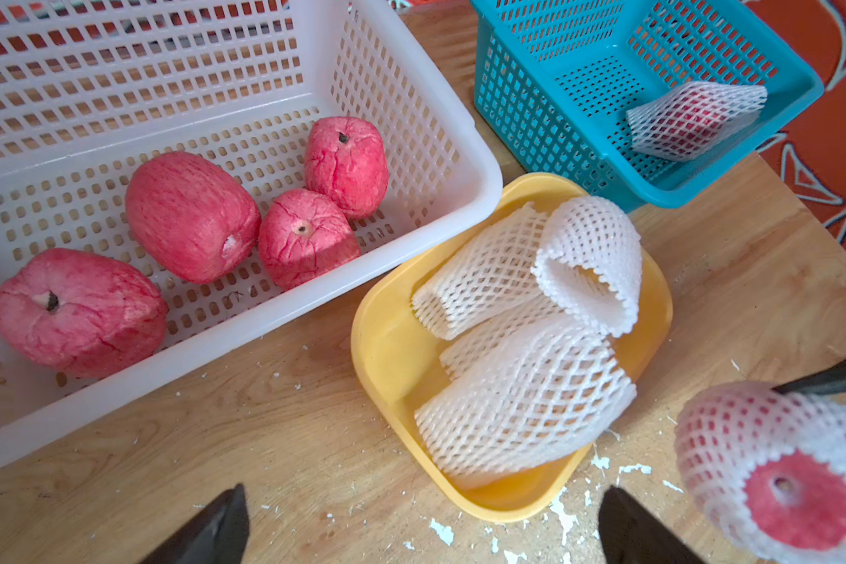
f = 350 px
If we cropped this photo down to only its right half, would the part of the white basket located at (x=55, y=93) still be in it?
no
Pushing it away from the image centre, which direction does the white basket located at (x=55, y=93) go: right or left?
left
